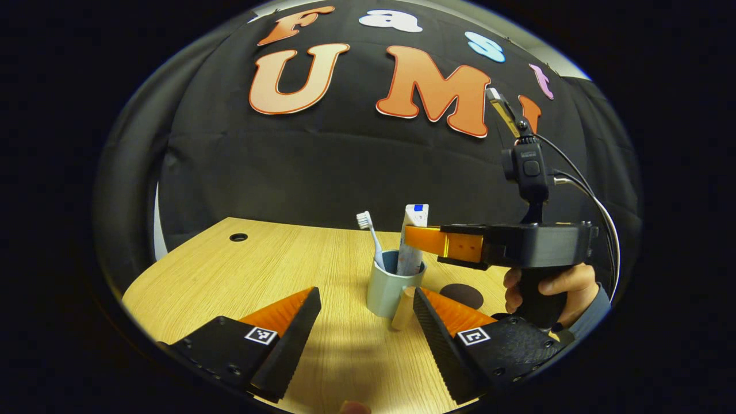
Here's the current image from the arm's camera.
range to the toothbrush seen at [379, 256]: 259 millimetres
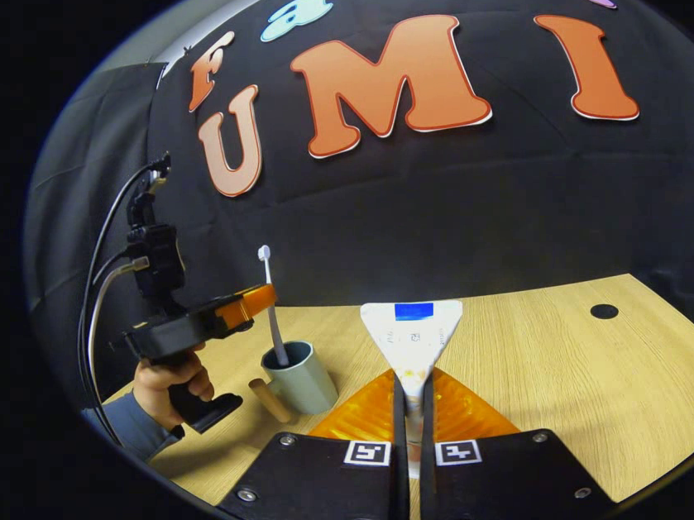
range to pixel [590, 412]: 130 millimetres
